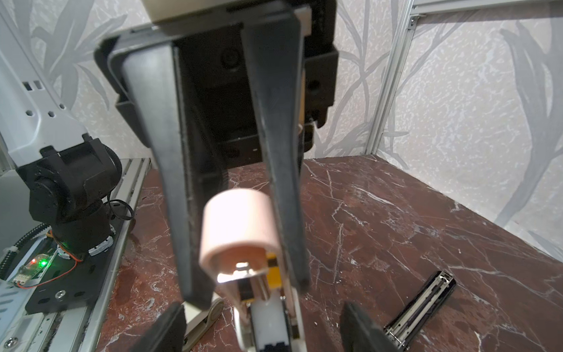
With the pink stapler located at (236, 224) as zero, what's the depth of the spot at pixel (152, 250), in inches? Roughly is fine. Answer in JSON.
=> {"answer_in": 11}
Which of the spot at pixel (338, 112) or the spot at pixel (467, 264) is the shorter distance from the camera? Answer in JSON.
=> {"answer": "spot at pixel (467, 264)"}
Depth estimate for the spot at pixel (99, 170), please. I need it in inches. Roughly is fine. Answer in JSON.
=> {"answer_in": 11}
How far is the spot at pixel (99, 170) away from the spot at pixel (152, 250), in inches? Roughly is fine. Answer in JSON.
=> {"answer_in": 5}
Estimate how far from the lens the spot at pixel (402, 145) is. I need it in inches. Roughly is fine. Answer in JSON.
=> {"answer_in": 29}
